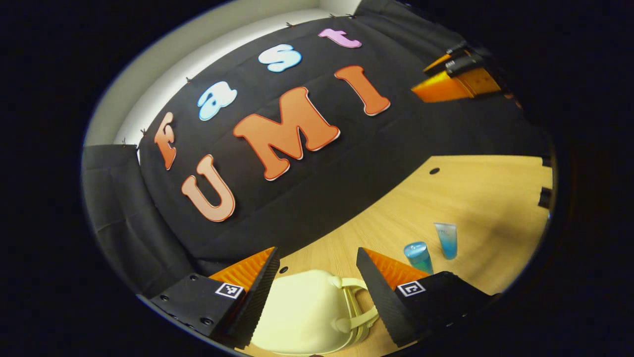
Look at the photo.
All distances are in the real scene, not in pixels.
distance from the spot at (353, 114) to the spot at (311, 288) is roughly 75.4 cm
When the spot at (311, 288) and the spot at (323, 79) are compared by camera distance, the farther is the spot at (323, 79).
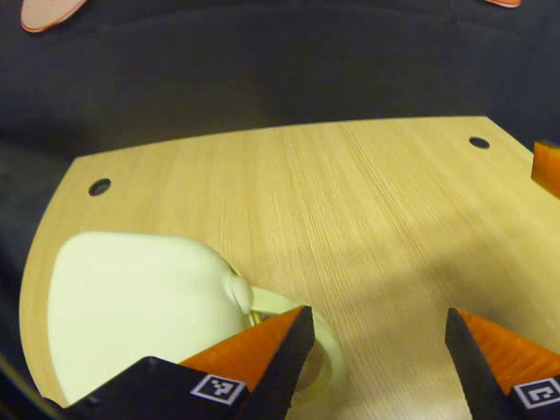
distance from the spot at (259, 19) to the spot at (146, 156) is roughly 45.3 cm
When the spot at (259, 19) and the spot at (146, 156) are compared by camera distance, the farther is the spot at (146, 156).
